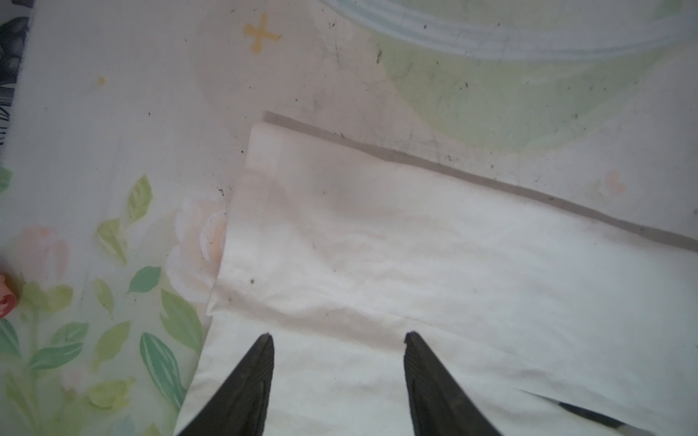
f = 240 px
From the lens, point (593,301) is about 16.2 centimeters away.
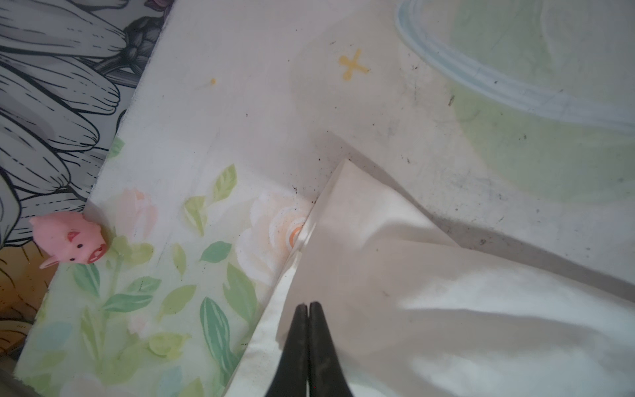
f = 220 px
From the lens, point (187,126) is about 18.5 centimeters away.
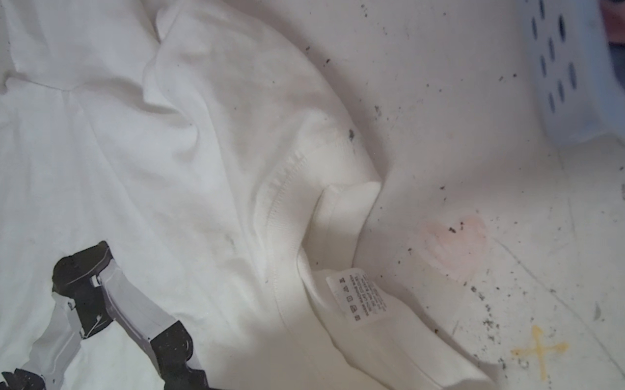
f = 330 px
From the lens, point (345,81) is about 19.4 centimeters away.
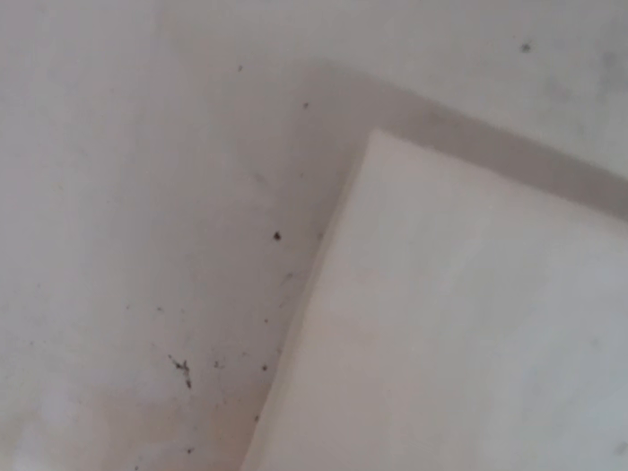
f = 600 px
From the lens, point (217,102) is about 11.1 centimeters away.
